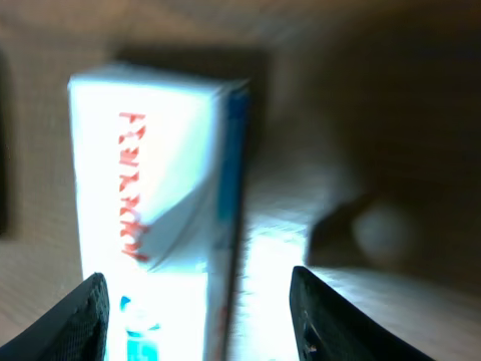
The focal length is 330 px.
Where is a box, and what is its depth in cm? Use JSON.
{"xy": [158, 119], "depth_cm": 8.4}
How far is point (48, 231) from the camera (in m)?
0.163
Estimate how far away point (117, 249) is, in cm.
10.3
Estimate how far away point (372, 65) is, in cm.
7.9
